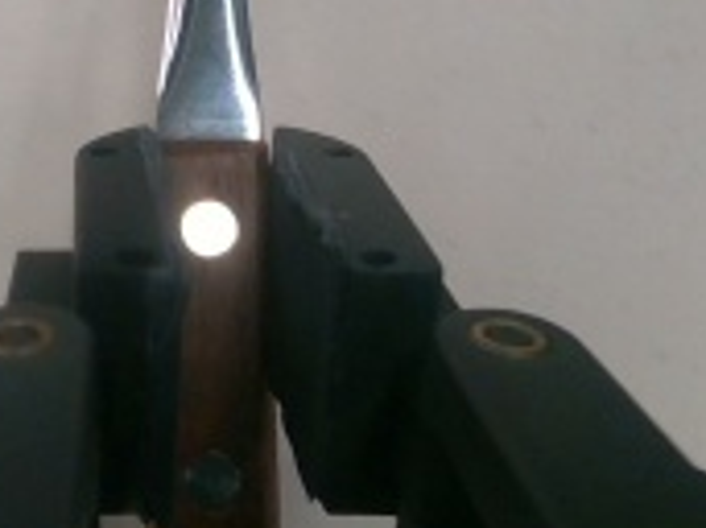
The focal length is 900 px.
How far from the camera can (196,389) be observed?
97 millimetres

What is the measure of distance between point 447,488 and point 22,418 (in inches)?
1.47

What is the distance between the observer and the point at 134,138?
99 millimetres

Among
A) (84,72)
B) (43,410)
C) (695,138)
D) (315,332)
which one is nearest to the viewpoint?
(43,410)

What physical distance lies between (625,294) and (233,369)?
0.070m

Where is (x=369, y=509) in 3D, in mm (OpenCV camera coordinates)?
(1, 24, 90)

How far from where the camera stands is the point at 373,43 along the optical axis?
0.136m

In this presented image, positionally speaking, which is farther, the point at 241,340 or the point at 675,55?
the point at 675,55

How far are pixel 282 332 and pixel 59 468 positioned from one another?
38 millimetres

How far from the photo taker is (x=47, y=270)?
0.092 metres

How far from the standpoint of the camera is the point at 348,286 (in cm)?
8.3

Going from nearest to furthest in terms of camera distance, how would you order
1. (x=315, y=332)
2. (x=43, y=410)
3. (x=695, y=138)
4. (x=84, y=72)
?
(x=43, y=410) < (x=315, y=332) < (x=84, y=72) < (x=695, y=138)

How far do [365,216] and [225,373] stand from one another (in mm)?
23

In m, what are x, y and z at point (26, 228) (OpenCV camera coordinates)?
(-0.043, -0.005, 0.113)

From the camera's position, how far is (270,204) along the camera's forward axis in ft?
0.335

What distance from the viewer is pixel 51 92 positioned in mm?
117

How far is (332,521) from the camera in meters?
0.124

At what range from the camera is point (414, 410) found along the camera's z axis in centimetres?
8.6

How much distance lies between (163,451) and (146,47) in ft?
0.208

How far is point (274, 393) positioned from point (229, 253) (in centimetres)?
1.7

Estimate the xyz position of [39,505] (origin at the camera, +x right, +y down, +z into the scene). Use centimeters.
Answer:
(-2.1, 1.6, 5.7)

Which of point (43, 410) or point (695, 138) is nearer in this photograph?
point (43, 410)
